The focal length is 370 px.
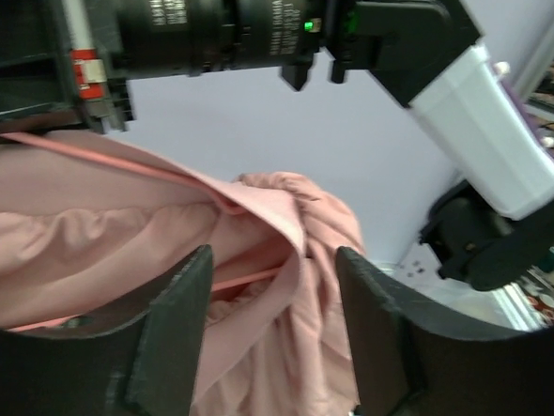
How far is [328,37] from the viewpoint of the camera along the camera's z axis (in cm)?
19.8

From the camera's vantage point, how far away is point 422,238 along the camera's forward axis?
1.323 ft

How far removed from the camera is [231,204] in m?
0.187

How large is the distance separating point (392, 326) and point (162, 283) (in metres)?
0.061

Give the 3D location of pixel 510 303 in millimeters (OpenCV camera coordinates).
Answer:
(531, 218, 819)

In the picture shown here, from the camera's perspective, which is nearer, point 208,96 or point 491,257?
point 491,257

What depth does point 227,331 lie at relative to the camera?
198mm

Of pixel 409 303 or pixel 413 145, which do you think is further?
pixel 413 145

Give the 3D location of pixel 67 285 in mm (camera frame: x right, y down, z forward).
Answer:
(-112, 41, 194)

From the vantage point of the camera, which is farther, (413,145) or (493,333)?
(413,145)

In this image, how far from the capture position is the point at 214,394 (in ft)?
0.709

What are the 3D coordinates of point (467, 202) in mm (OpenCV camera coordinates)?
(192, -6, 365)

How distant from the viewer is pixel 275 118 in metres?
0.595

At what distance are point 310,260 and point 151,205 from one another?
0.291 feet

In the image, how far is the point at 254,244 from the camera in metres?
0.199

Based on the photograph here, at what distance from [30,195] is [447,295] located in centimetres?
83.0

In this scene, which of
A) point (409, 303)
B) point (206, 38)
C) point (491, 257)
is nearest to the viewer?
point (409, 303)

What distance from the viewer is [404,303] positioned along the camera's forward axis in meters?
0.086

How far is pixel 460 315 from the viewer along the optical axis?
0.080m

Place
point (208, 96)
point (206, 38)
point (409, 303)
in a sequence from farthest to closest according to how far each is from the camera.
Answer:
point (208, 96) → point (206, 38) → point (409, 303)

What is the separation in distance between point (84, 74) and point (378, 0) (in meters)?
0.139

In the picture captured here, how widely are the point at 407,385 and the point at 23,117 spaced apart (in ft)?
0.556

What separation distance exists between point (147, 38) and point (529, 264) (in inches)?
14.32
